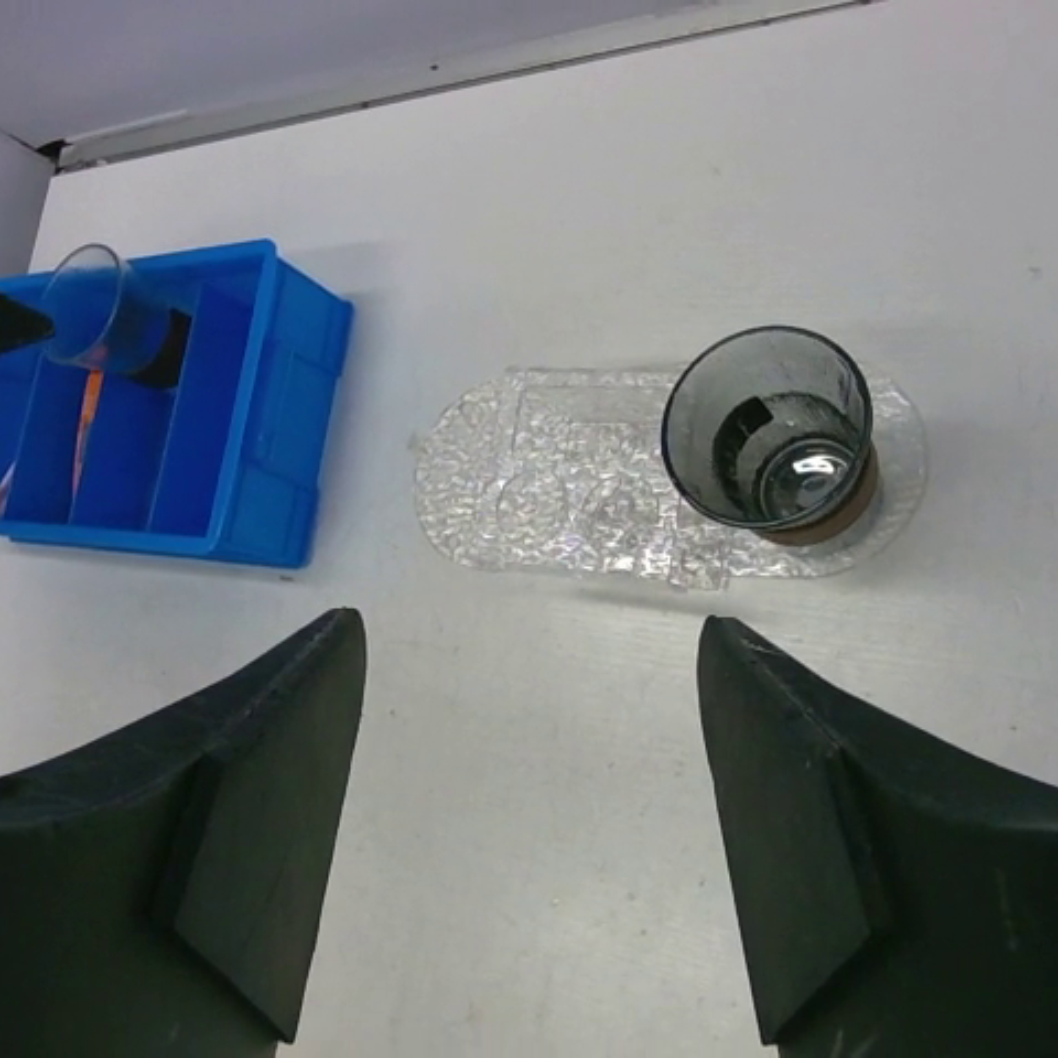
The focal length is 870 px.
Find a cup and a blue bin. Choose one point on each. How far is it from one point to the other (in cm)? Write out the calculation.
Cup: at (765, 419), depth ≈ 39.8 cm
Blue bin: at (199, 468), depth ≈ 59.6 cm
Gap across the image ≈ 33.9 cm
Depth gap = 59.6 - 39.8 = 19.8 cm
Straight-line distance = sqrt(gap across the image^2 + depth gap^2) = sqrt(33.9^2 + 19.8^2) = 39.3 cm
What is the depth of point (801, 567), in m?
0.43
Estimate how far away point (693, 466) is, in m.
0.37
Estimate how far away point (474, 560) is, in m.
0.52
